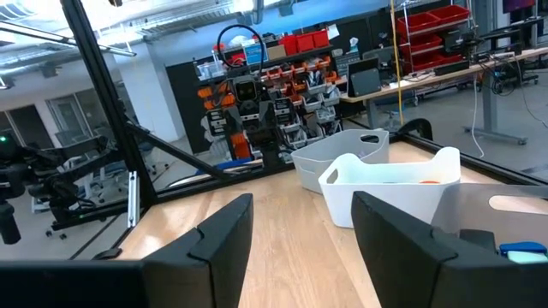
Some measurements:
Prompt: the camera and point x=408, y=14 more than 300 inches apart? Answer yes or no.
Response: No

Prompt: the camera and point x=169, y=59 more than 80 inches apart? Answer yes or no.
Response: Yes

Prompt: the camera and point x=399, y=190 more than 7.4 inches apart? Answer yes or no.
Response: Yes

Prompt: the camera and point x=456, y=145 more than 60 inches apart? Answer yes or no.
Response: Yes

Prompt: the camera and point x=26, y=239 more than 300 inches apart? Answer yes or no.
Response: No

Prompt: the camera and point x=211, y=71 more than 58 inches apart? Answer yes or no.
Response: Yes

